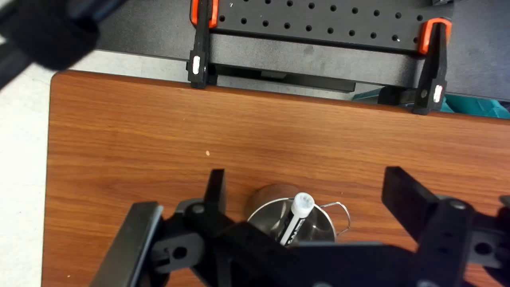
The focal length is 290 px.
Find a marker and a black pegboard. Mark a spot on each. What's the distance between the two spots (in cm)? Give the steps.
Marker: pixel (303, 202), depth ≈ 26.2 cm
Black pegboard: pixel (372, 24), depth ≈ 34.1 cm
Gap across the image ≈ 21.3 cm
Depth gap = 34.1 − 26.2 = 7.9 cm
Straight-line distance = √(gap across the image² + depth gap²) = √(21.3² + 7.9²) = 22.7 cm
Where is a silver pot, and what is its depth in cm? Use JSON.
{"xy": [269, 199], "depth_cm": 29.4}
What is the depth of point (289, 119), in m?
0.344
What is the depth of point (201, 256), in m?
0.107
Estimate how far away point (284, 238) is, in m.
0.283
